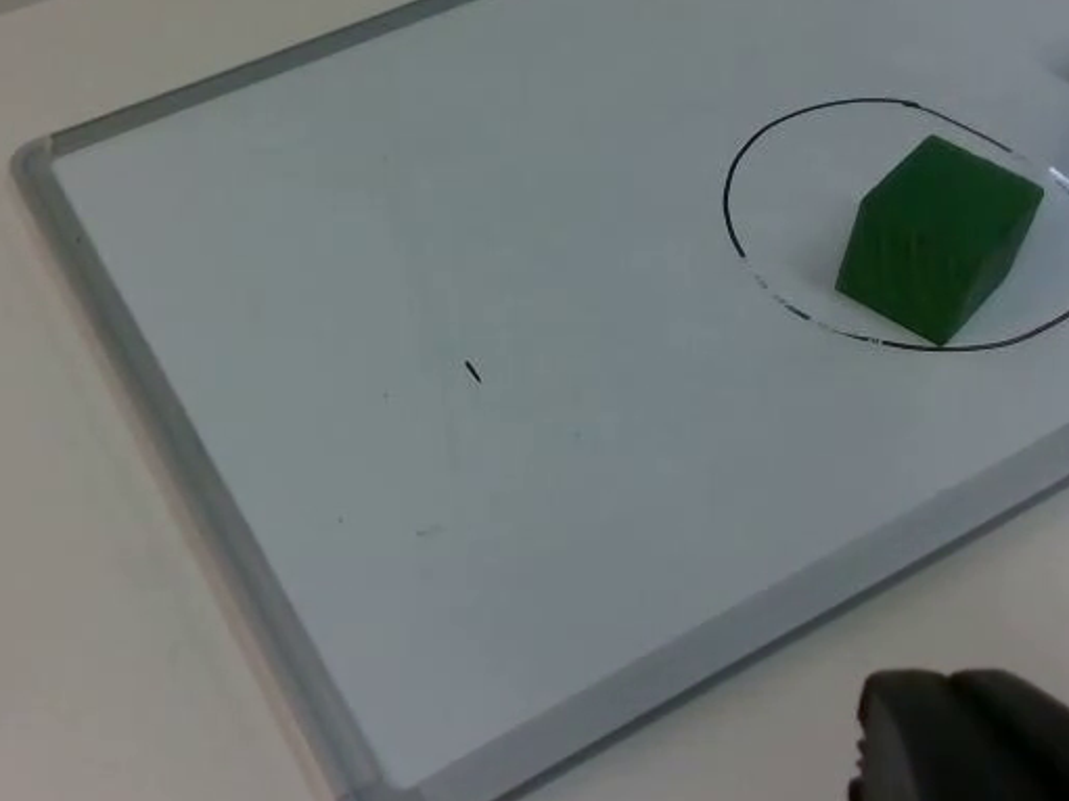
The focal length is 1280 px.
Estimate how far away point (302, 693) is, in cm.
42.0
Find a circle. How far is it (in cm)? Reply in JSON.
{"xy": [729, 206], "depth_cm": 55.6}
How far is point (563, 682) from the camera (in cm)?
41.7
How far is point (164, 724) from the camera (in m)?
0.418
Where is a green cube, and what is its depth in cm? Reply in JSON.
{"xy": [934, 239], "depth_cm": 47.0}
